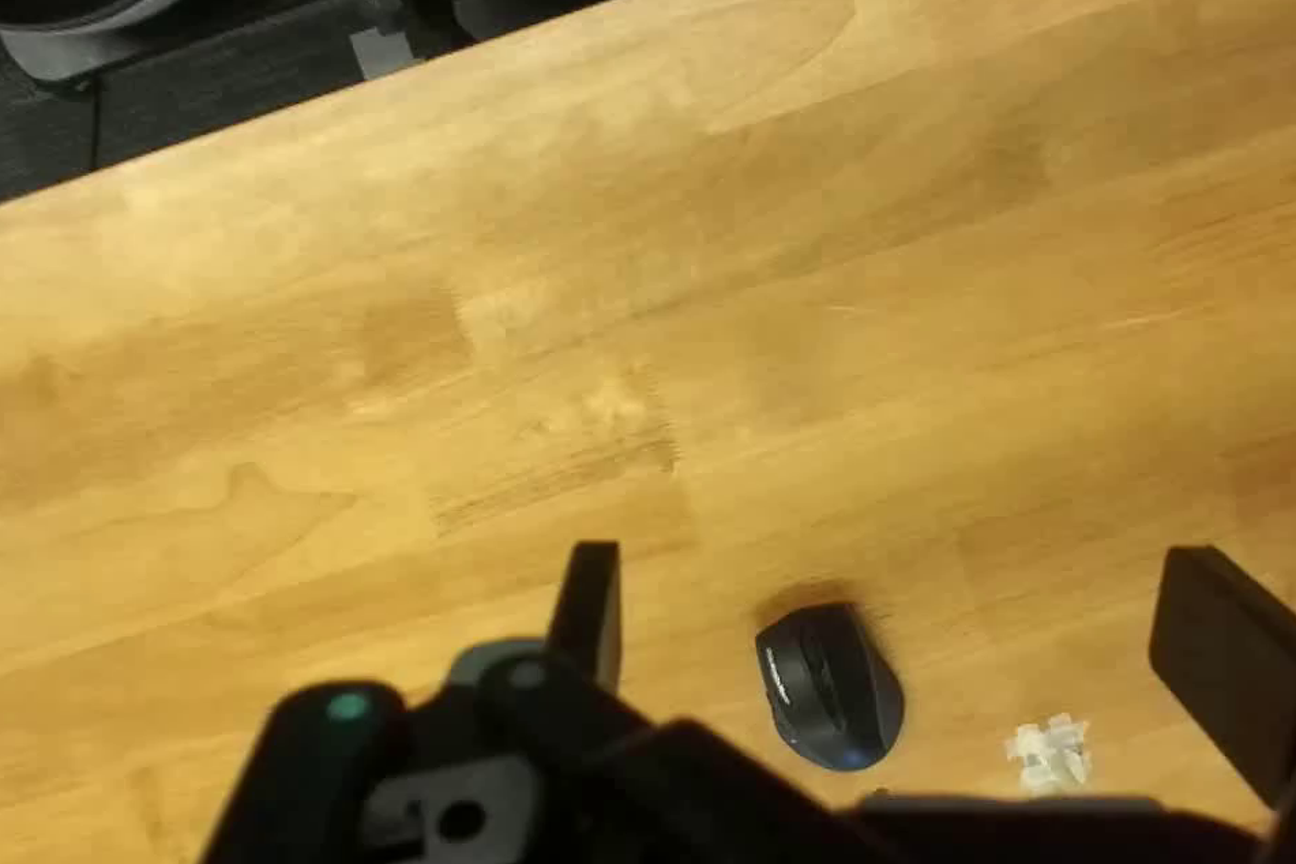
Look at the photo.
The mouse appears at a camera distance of 525 millimetres.
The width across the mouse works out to 67 millimetres.
